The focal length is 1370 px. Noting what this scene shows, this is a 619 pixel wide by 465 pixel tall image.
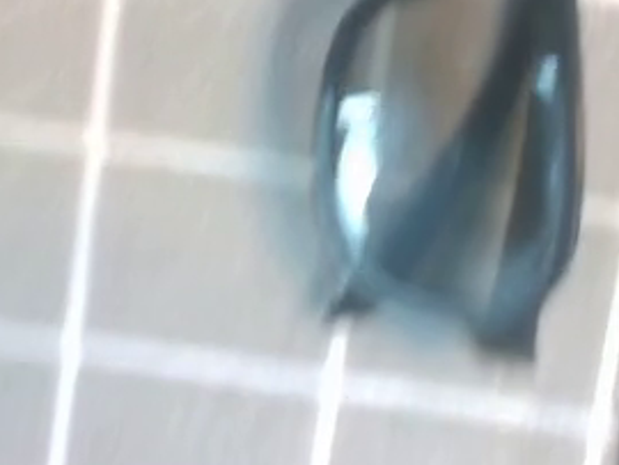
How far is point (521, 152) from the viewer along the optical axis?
0.833ft

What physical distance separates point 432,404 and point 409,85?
5.9cm

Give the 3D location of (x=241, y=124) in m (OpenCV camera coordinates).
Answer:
(-0.012, -0.020, 0.253)

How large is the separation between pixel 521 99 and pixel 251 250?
0.056 metres

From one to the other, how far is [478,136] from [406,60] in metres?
0.019

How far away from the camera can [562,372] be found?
0.850 ft

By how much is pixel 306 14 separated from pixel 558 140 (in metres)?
0.051

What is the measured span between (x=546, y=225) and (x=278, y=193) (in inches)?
1.92

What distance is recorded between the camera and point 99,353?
255 millimetres

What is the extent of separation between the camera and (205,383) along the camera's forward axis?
0.257 m

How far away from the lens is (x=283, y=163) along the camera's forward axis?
25.4cm

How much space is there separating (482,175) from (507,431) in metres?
0.048

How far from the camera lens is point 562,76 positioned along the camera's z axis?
25.1 centimetres

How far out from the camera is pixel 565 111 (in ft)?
0.825

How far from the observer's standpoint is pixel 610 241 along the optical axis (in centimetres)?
25.7

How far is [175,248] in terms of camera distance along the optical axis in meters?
0.254

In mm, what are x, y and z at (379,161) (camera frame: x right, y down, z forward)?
(13, -13, 254)

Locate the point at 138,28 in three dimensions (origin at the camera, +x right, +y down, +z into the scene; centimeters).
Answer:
(-3.1, -3.7, 25.0)
